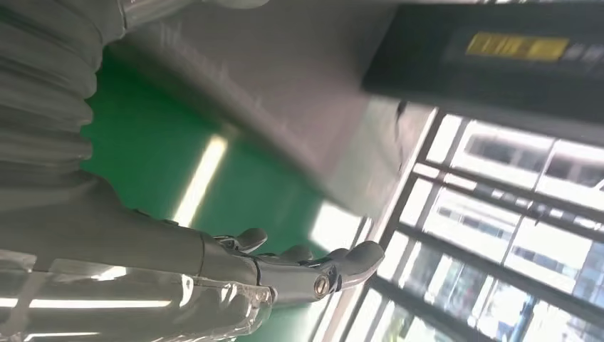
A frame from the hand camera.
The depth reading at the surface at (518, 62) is 34.7 cm.
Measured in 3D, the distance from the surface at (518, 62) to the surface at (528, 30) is 4.2 cm.
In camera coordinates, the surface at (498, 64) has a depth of 35.8 cm.
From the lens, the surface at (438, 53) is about 40.4 cm away.
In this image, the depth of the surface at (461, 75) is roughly 37.9 cm.
